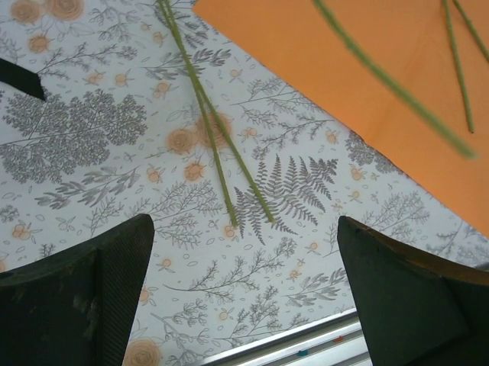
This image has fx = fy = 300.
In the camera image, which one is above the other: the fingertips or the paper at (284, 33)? the paper at (284, 33)
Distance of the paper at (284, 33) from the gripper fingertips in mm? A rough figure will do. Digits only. 329
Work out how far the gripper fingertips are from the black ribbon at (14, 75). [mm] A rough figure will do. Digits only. 329
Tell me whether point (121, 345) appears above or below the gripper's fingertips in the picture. below
